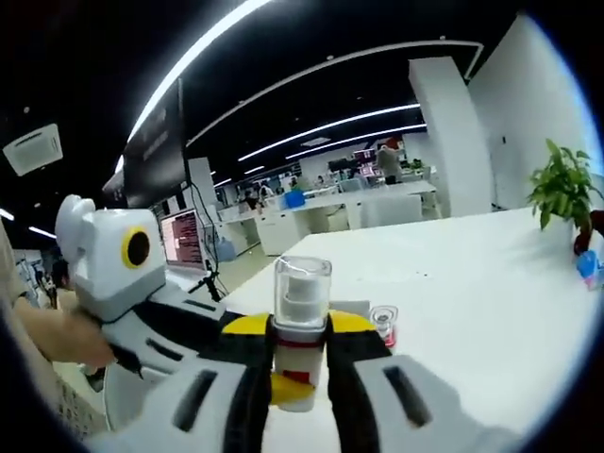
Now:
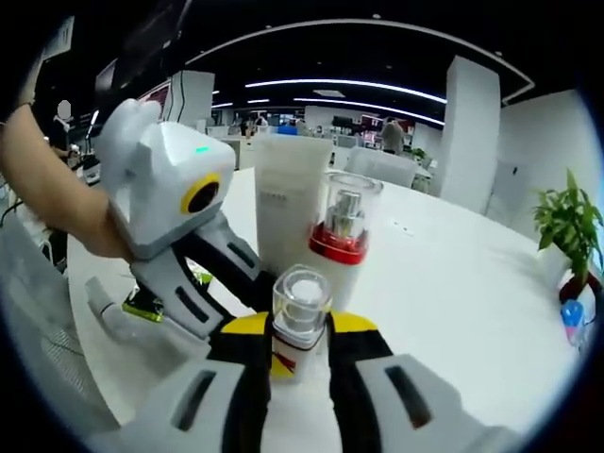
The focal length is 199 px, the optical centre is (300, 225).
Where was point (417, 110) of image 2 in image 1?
[399, 124]
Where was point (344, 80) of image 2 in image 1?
[325, 125]
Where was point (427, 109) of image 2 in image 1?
[407, 119]
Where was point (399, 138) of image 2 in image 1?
[395, 161]
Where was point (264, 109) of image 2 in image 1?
[263, 177]
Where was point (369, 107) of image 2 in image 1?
[355, 139]
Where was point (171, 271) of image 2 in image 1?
moved
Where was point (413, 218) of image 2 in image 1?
[430, 257]
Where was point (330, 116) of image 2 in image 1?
[325, 163]
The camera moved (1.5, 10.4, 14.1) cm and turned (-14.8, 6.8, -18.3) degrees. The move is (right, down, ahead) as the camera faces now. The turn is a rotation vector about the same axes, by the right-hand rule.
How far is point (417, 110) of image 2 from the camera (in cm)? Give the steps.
In image 1: (399, 124)
Lens distortion: too large to triangulate
Depth by eye ≈ 399.8 cm
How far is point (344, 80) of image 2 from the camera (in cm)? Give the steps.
In image 1: (325, 125)
Lens distortion: too large to triangulate
Depth by eye ≈ 353.0 cm
